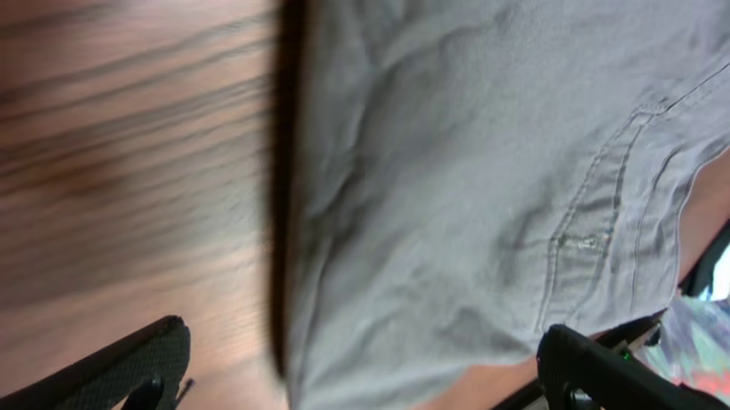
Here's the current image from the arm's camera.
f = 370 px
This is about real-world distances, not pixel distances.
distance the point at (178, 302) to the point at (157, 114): 7.5 cm
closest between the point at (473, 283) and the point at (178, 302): The point at (178, 302)
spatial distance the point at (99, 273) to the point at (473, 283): 16.1 cm
